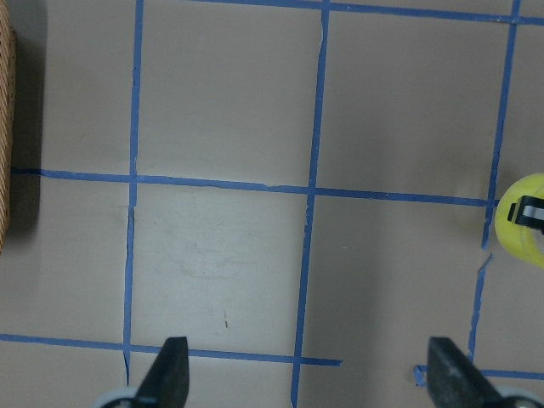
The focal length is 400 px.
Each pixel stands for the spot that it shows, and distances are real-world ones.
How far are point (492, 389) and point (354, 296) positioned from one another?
1.437 feet

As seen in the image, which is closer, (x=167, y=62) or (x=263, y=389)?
(x=167, y=62)

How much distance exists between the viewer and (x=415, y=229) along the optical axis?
527mm

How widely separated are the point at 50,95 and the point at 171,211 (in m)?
0.210

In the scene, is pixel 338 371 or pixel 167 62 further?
pixel 338 371

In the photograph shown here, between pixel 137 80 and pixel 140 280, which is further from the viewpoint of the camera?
pixel 140 280

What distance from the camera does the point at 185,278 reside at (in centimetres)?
53.8

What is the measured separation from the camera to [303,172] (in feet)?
1.697

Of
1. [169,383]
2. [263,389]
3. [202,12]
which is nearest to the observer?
[169,383]

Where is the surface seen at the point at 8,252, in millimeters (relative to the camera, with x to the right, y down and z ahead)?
(-363, 66, 533)

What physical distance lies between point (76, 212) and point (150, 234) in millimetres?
101

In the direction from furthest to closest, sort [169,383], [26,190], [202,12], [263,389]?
[263,389]
[26,190]
[202,12]
[169,383]

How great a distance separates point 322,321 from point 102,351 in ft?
1.013

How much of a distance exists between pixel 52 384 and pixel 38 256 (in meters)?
0.189

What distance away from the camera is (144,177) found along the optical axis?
0.519 metres

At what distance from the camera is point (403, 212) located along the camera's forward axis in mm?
523

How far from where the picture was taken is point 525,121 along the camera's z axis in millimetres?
503

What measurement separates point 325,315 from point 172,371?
1.451 ft

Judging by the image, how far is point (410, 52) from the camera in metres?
0.490

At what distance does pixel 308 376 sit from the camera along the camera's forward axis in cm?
55.9

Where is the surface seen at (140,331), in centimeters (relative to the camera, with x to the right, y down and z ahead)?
(-19.1, 17.7, 54.9)

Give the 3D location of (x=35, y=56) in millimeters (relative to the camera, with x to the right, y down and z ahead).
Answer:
(-305, -183, 495)

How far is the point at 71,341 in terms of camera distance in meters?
0.550
